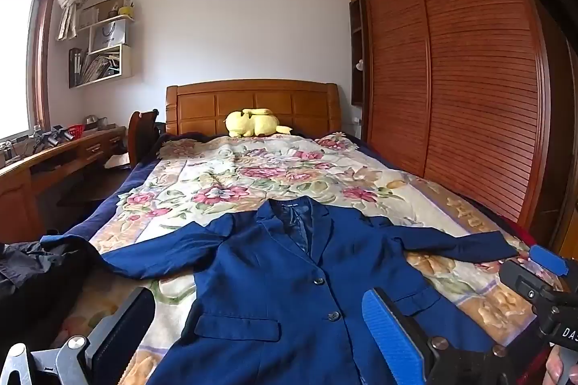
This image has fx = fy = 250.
Q1. If you measured from the camera, would the yellow plush toy @ (247, 123) or the navy blue blazer @ (274, 371) be closer?
A1. navy blue blazer

Q2. I'm curious how long the yellow plush toy @ (247, 123) is. Measure in mm. Number only.
A2. 373

